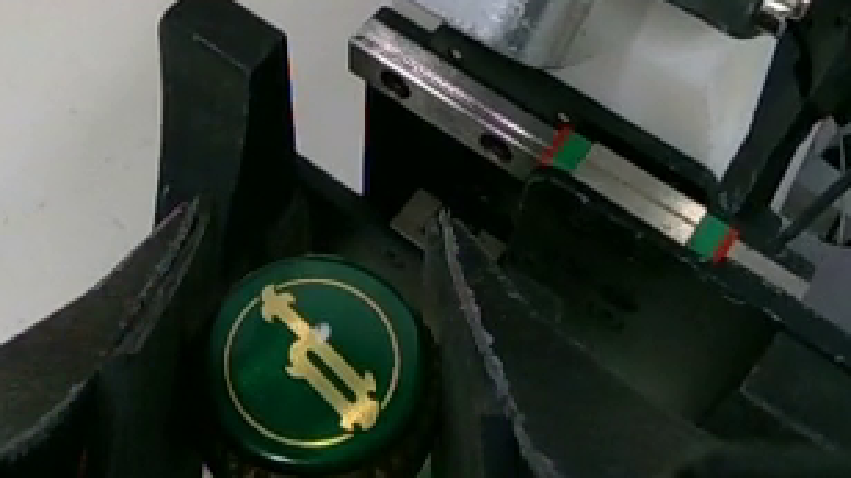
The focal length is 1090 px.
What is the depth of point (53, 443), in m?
0.07
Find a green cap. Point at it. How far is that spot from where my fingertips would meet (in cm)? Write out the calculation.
Where the fingertips would meet: pixel (328, 238), depth ~ 14.9 cm
Green cap: pixel (316, 349), depth ~ 11.5 cm
Forward = object depth - fingertip depth = 11.5 - 14.9 = -3.4 cm
Right of the fingertips ~ 0.0 cm
Down from the fingertips ~ 0.8 cm
Distance = sqrt(forward**2 + right**2 + down**2) = sqrt((-3.4)**2 + 0.0**2 + 0.8**2) = 3.5 cm
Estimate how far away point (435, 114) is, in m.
0.18
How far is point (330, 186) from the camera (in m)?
0.21
